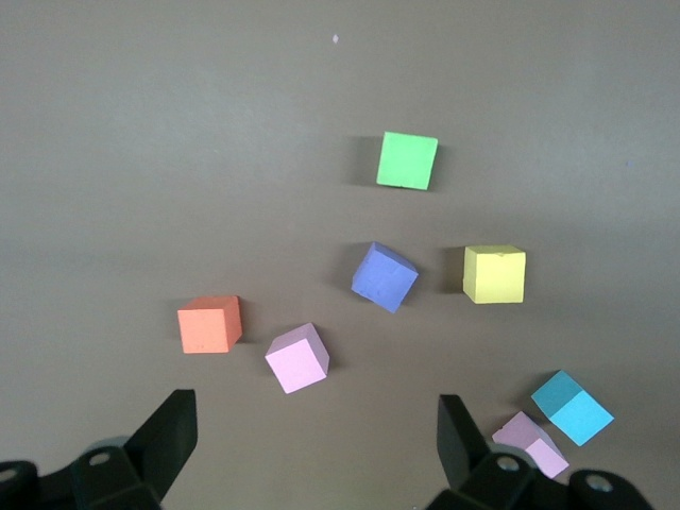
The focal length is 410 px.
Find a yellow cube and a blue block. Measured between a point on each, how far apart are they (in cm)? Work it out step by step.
Yellow cube: pixel (494, 268), depth ≈ 50.0 cm
Blue block: pixel (384, 278), depth ≈ 50.8 cm
Difference across the image ≈ 13.4 cm
Depth difference = 50.8 − 50.0 = 0.8 cm
Straight-line distance = √(difference across the image² + depth difference²) = √(13.4² + 0.8²) = 13.4 cm
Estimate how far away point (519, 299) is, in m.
0.507
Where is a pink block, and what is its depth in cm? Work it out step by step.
Location: (299, 358)
Opposite edges: (273, 371), (323, 346)
Size in the image = √((323 − 273)² + (371 − 346)²) = 56 px
Physical size ≈ 7.3 cm
Depth = focal length × physical size / size in the image = 410 × 7.3 / 56 = 53.4 cm
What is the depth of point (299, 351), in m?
0.529
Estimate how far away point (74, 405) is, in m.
0.628
